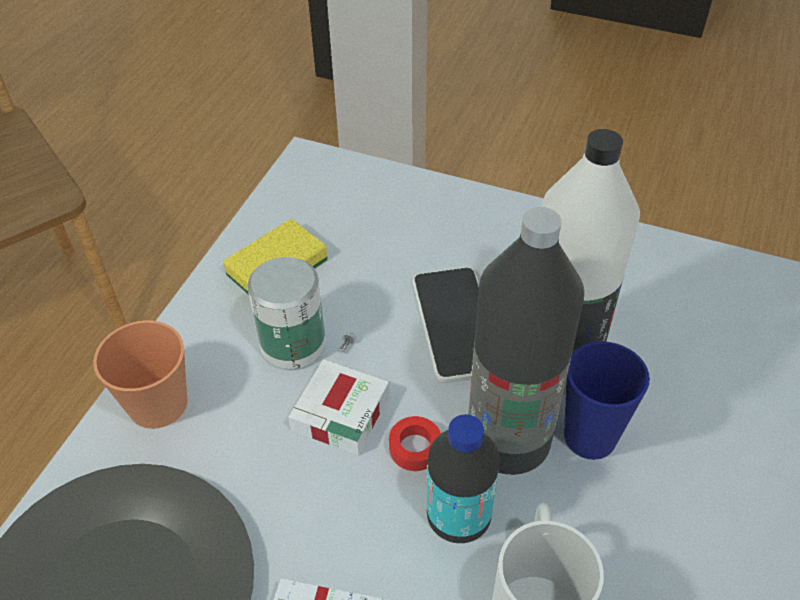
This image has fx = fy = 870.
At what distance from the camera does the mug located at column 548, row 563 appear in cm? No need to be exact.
Approximately 78 centimeters.
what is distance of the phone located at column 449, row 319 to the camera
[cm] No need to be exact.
Somewhere near 100 centimeters.
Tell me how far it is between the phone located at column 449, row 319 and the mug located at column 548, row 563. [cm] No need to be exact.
Around 32 centimeters.
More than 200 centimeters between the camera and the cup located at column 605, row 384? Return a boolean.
False
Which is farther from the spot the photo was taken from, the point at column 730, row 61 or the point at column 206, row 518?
The point at column 730, row 61 is deeper.
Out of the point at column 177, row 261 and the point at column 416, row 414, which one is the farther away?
The more distant is the point at column 177, row 261.
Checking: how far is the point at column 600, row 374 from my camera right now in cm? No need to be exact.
Close to 87 centimeters.
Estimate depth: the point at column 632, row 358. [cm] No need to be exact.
Around 84 centimeters.
